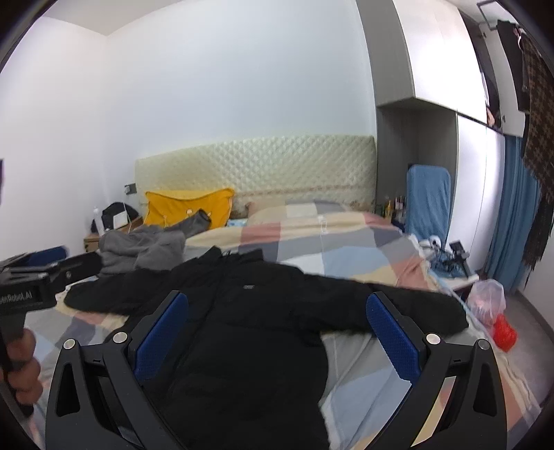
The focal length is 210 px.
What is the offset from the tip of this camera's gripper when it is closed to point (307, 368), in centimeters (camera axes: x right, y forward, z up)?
(6.6, 23.5, -24.3)

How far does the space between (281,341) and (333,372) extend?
140mm

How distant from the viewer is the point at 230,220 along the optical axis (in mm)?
1302

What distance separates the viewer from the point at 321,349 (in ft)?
1.36

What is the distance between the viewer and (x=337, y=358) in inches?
15.60

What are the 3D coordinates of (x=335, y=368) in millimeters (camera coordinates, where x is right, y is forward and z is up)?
(129, 371, -293)

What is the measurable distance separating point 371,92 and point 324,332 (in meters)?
1.52

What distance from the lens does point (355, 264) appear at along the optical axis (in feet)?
2.42

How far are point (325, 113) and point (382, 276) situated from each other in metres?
1.13

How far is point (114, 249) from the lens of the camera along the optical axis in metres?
0.82

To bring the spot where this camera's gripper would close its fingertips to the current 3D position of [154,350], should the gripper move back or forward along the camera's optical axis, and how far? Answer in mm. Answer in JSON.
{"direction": "back", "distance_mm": 59}

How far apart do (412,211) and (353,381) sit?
960 mm

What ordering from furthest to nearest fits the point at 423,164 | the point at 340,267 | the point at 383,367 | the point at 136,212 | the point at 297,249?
the point at 136,212
the point at 423,164
the point at 297,249
the point at 340,267
the point at 383,367

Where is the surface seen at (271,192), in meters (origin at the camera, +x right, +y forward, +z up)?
(-0.019, 1.356, 0.246)

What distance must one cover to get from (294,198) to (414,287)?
0.95 meters

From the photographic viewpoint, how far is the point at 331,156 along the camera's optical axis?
4.196 feet

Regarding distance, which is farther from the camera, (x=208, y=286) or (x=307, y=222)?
(x=307, y=222)

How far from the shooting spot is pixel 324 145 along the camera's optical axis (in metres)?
1.26

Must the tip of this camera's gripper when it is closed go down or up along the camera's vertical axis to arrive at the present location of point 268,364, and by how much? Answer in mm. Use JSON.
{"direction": "down", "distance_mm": 236}

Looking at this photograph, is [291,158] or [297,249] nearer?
[297,249]

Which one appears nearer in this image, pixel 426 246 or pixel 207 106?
pixel 426 246

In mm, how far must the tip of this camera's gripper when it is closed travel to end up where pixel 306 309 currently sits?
416

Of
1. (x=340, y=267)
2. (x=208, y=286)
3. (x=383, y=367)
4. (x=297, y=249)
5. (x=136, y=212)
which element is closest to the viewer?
(x=383, y=367)

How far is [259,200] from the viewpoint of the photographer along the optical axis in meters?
1.34

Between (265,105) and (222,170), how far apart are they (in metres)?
0.52

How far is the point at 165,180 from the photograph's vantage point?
132.4cm

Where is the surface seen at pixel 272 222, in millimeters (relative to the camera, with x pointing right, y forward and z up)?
(-13, 1068, 40)
